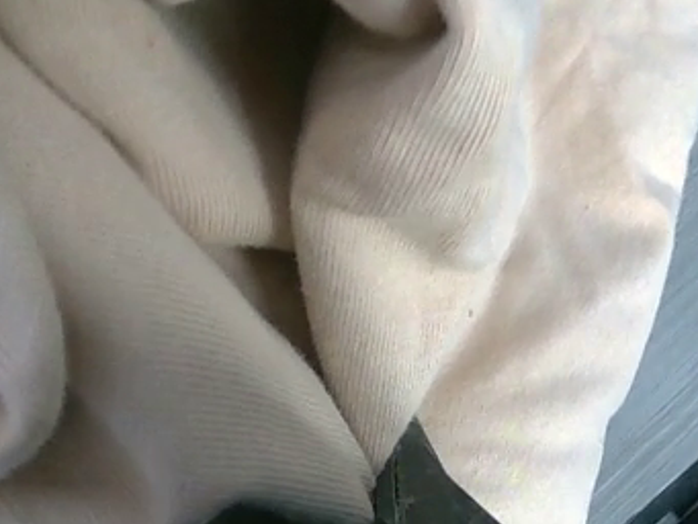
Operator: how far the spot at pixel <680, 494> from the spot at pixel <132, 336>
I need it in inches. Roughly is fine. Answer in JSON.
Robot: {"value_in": 14}
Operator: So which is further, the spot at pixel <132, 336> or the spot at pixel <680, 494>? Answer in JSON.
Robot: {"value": "spot at pixel <680, 494>"}
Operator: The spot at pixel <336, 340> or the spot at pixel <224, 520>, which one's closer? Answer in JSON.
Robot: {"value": "spot at pixel <224, 520>"}
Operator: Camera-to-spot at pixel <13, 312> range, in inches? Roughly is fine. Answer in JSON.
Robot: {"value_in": 4}
